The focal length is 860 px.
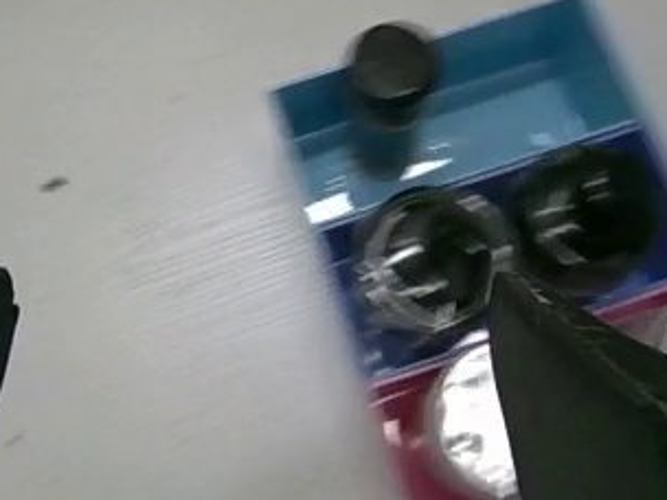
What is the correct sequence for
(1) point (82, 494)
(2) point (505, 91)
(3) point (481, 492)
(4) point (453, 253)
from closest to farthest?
(3) point (481, 492) → (4) point (453, 253) → (1) point (82, 494) → (2) point (505, 91)

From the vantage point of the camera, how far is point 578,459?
0.110 meters

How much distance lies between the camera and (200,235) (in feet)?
1.554

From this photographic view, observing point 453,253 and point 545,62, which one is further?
point 545,62

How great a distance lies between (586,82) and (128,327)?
0.901 feet

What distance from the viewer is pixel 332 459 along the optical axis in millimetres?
447

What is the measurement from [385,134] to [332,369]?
128mm

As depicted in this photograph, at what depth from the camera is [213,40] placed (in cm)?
50.0

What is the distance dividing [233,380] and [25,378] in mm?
113

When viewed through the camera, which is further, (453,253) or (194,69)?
(194,69)

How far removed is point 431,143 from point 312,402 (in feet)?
0.508

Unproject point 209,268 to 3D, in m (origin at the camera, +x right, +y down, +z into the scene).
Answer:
(-0.068, 0.010, 0.470)

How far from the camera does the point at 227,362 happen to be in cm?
45.9

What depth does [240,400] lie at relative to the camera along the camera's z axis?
17.88 inches

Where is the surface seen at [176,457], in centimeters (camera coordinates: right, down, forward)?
(-8.1, 10.7, 44.8)

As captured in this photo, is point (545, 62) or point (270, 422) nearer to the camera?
point (270, 422)

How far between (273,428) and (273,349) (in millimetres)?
41

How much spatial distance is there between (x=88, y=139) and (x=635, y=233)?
0.300 meters

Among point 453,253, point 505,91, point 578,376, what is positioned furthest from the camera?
point 505,91

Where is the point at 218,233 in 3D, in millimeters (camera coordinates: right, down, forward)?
(-64, -9, 474)

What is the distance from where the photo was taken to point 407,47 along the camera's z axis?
0.378 m

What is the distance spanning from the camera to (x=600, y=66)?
0.431 m

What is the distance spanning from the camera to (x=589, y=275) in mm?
360
